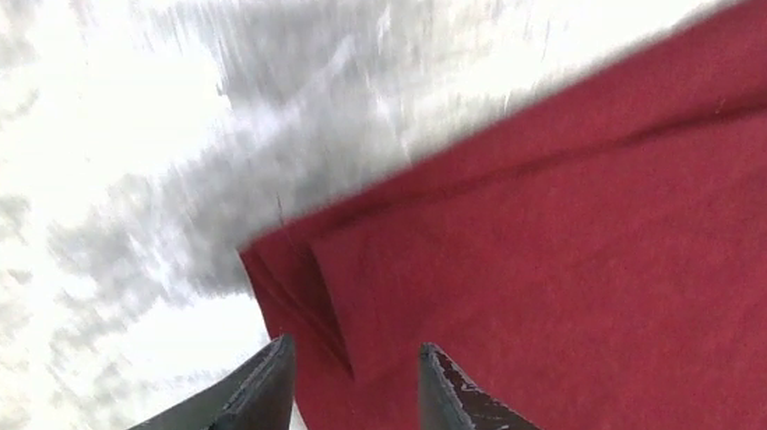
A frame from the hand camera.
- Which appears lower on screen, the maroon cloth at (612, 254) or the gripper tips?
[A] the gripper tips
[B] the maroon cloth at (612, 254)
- [A]
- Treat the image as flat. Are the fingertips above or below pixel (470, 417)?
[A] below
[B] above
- [B]
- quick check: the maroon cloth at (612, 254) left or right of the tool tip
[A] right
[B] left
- [A]
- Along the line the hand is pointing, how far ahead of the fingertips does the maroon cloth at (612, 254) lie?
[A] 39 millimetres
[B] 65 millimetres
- [B]
